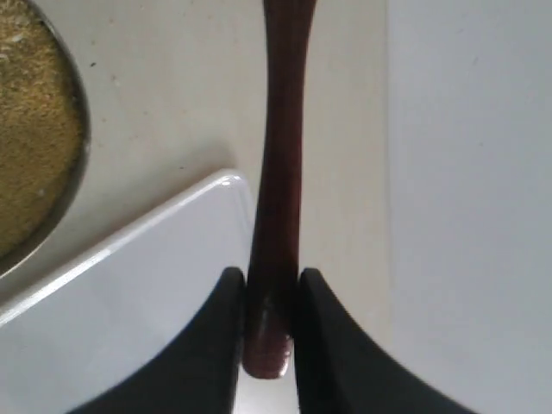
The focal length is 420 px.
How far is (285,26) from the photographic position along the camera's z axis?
0.356 ft

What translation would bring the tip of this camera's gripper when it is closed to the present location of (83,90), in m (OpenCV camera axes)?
(-0.090, -0.079, 0.083)

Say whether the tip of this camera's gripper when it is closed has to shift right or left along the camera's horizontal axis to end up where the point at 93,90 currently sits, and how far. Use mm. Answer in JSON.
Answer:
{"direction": "left", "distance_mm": 116}

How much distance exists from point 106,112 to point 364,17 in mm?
313

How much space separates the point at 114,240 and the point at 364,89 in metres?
0.343

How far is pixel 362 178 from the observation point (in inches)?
22.99

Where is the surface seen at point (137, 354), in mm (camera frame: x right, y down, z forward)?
(-120, 146, 376)

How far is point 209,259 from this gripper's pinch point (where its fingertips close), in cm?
29.4

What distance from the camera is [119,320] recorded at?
0.350m

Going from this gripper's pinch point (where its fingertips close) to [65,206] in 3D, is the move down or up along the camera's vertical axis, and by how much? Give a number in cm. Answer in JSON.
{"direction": "up", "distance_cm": 2.3}

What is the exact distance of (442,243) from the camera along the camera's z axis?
2.022ft

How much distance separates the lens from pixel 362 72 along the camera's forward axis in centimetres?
50.3

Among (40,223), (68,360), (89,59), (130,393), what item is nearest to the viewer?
(130,393)

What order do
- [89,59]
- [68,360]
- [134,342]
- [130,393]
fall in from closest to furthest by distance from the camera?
[130,393]
[89,59]
[68,360]
[134,342]

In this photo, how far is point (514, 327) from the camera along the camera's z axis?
1.982 ft

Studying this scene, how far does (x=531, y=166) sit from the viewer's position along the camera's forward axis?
0.462m

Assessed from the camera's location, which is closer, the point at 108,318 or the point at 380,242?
the point at 108,318

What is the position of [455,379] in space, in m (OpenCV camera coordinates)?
(0.329, 0.345, 0.778)

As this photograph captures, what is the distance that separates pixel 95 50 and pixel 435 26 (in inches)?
13.80

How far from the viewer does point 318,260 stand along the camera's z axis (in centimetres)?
56.2

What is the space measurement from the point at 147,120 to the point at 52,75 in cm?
11.8

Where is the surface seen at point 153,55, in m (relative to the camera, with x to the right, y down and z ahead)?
(-0.084, -0.093, 0.297)

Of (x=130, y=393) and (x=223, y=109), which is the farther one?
(x=223, y=109)

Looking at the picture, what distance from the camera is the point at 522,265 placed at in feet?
1.760

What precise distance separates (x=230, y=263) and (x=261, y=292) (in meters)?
0.329

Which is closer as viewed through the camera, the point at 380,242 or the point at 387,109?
the point at 387,109

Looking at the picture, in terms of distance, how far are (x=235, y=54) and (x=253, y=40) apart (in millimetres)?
23
